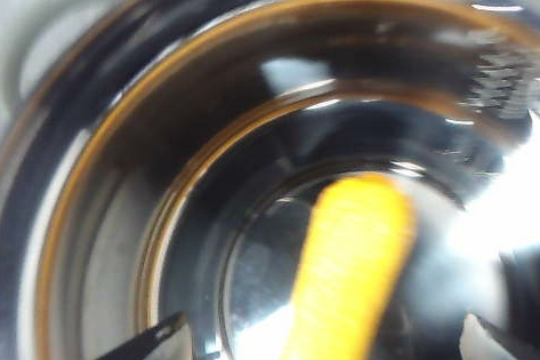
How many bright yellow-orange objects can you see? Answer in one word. One
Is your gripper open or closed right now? My gripper is open.
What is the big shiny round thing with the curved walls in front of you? It looks like a metal pot or bowl.
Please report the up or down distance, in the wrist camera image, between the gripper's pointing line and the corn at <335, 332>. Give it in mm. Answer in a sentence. Moving 29 mm down aligns it.
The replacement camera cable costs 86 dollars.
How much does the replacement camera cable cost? The replacement camera cable costs 86 dollars.
